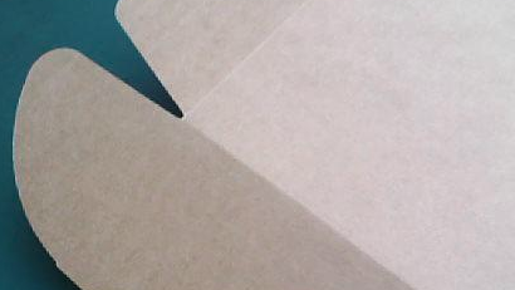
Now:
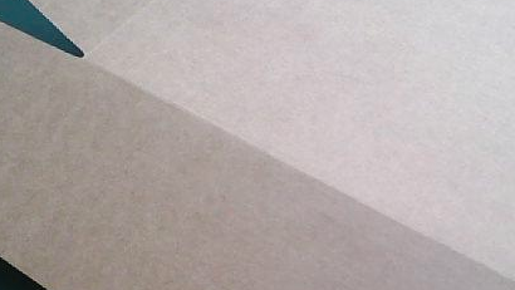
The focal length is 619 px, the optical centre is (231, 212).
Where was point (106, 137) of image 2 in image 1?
[199, 204]
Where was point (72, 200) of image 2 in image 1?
[166, 263]
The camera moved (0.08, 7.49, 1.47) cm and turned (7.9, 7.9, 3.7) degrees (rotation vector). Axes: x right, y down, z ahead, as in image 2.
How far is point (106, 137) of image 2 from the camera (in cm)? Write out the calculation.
In image 1: (199, 204)
Lens distortion: small
With the camera's turn undone = (199, 204) rotated by (-7.9, -7.9, -3.7) degrees = (114, 295)
Disparity in y = 295 − 137 = 158 px
Pixels from centre = 295 − 212 = 83 px
Depth = (focal length × move down − pixels from centre × move ahead) / disparity = (619 × 7.49 − 83 × 1.47) / 158 = (4636.31 − 122.01) / 158 = 4514.3 / 158 = 28.6 cm
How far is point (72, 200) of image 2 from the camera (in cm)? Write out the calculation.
In image 1: (166, 263)
Lens distortion: small
With the camera's turn undone = (166, 263) rotated by (-7.9, -7.9, -3.7) degrees = (82, 360)
Disparity in y = 360 − 200 = 160 px
Pixels from centre = 360 − 212 = 148 px
Depth = (focal length × move down − pixels from centre × move ahead) / disparity = (619 × 7.49 − 148 × 1.47) / 160 = (4636.31 − 217.56) / 160 = 4418.75 / 160 = 27.6 cm
